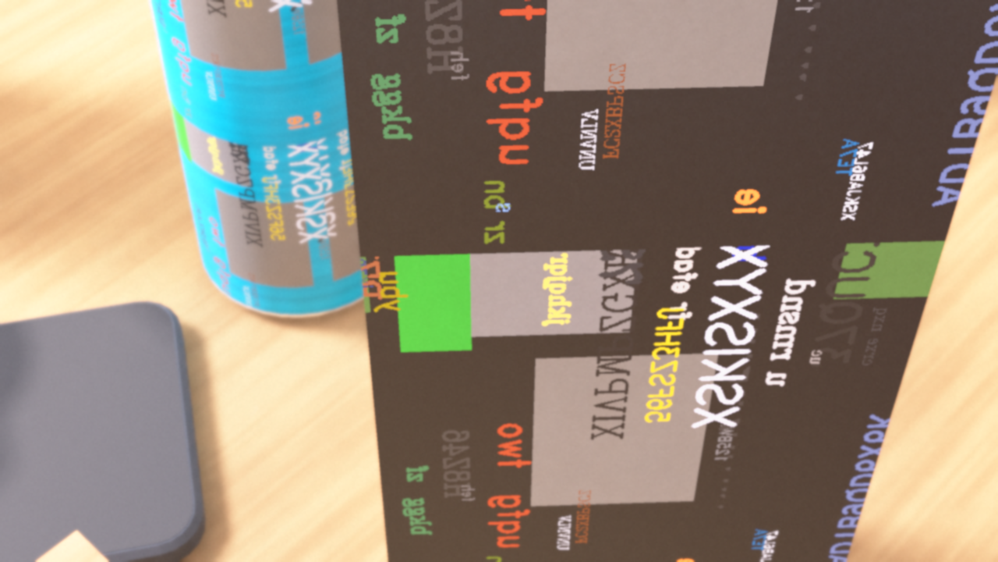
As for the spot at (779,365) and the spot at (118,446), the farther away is the spot at (118,446).
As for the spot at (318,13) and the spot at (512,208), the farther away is the spot at (318,13).
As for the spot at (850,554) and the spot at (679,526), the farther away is the spot at (850,554).
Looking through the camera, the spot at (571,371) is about 8.6 in away.
